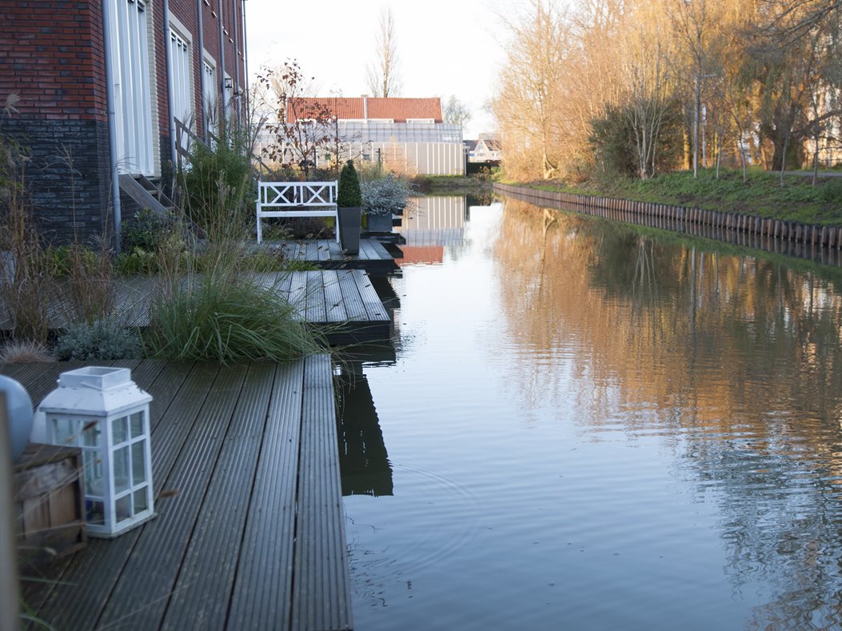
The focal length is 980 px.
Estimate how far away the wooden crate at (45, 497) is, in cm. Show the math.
Opposite edges: (43, 444), (50, 560)
True size ≈ 29.3 cm
Size in pixels = sqrt((50 - 43)^2 + (560 - 444)^2) = 116 px
Depth = focal length * true size / size in pixels = 980 * 29.3 / 116 = 247.5 cm
